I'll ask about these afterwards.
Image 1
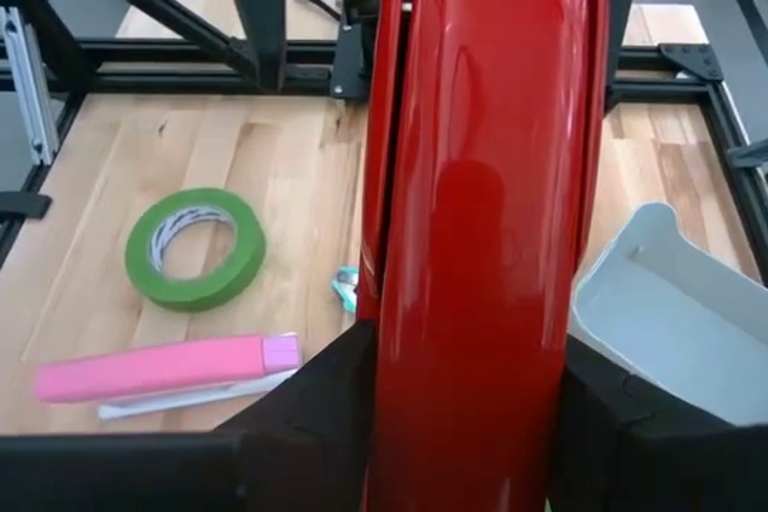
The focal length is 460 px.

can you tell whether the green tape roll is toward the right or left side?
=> left
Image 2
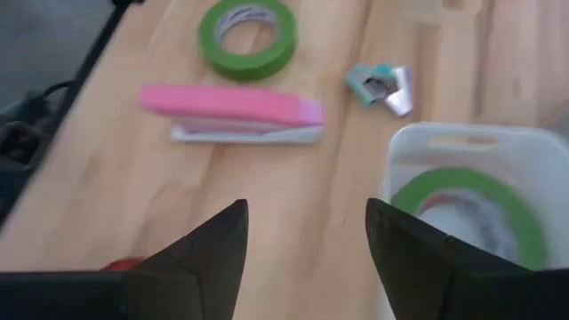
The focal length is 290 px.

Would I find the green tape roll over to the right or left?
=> right
